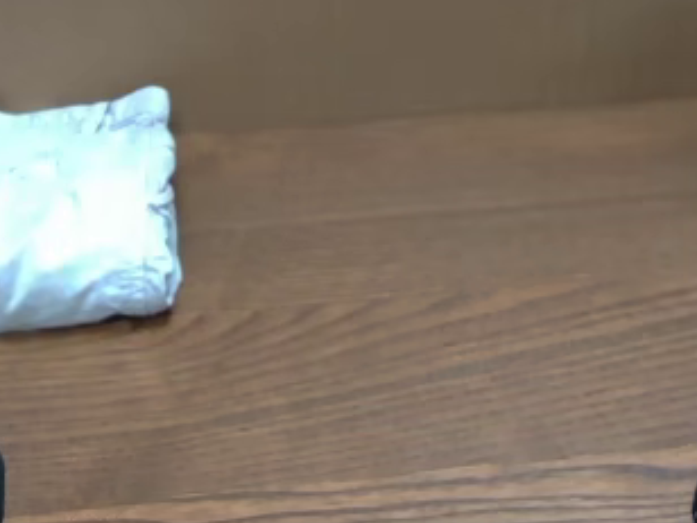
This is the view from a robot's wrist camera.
| which nearer pixel <204, 390> vs pixel <673, 44> | Pixel <204, 390> |
| depth at pixel <686, 12> | 577 mm |
| depth gap pixel <666, 1> vs pixel <322, 218> | 81 mm |
| pixel <62, 10> z-depth | 543 mm |
| estimated depth of pixel <107, 3> | 541 mm |
